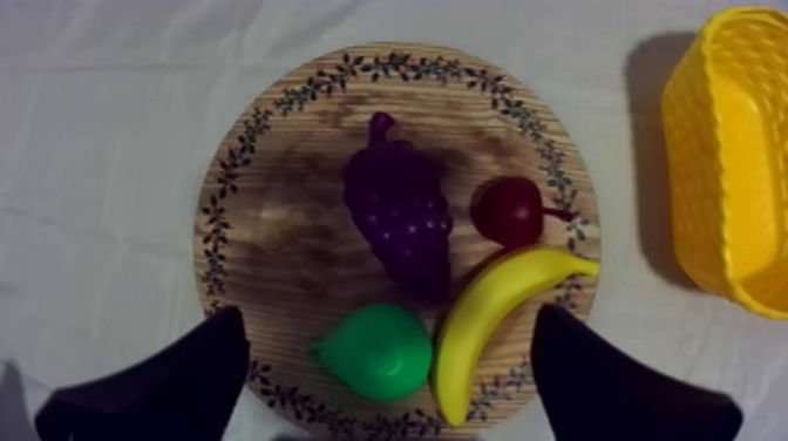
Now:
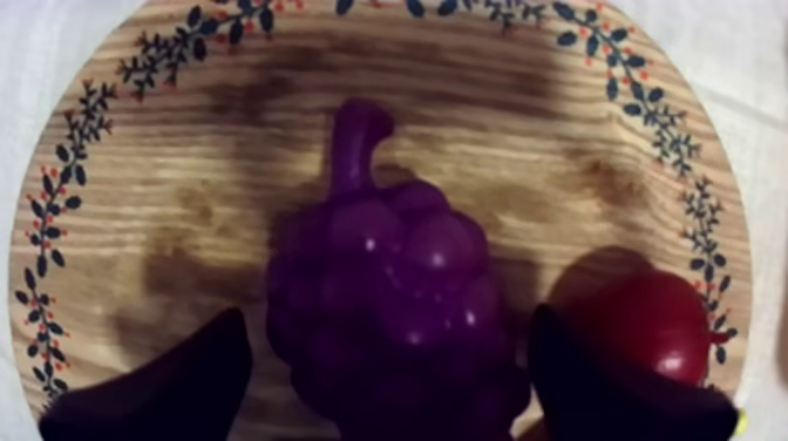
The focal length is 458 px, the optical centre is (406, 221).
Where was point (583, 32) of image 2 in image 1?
[479, 80]
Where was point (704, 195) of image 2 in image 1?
[551, 148]
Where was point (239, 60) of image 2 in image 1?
[331, 100]
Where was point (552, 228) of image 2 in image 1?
[470, 167]
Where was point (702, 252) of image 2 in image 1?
[555, 176]
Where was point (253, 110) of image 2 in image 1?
[337, 122]
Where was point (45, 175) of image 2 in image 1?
[230, 150]
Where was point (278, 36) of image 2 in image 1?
[348, 91]
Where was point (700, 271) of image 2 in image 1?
[555, 186]
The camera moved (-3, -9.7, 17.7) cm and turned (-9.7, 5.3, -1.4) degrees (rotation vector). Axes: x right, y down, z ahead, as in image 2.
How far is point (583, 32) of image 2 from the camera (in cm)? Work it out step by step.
In image 1: (479, 80)
Lens distortion: too large to triangulate
Depth by eye ≈ 13.5 cm
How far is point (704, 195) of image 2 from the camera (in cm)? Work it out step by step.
In image 1: (551, 148)
Lens distortion: too large to triangulate
Depth by eye ≈ 14.4 cm
